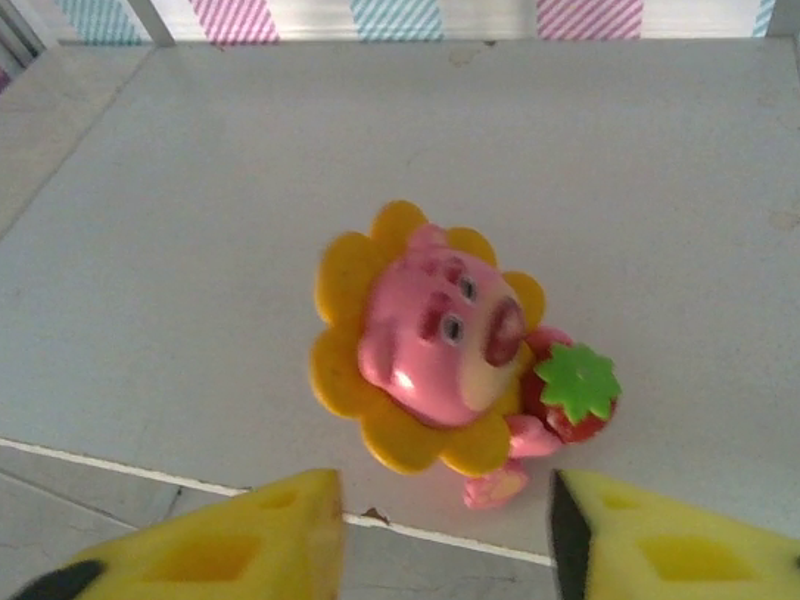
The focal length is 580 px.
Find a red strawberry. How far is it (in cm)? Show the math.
Position in the image: (585, 391)
Endpoints: (530, 367), (612, 417)
Size in the image = √((612 − 530)² + (417 − 367)²) = 96 px
True size ≈ 2.0 cm
Distance = focal length × true size / size in the image = 580 × 2.0 / 96 = 12.1 cm
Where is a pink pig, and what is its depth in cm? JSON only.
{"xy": [444, 323], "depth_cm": 10.5}
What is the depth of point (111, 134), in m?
0.254
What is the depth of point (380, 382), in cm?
10.6
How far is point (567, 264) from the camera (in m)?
0.173
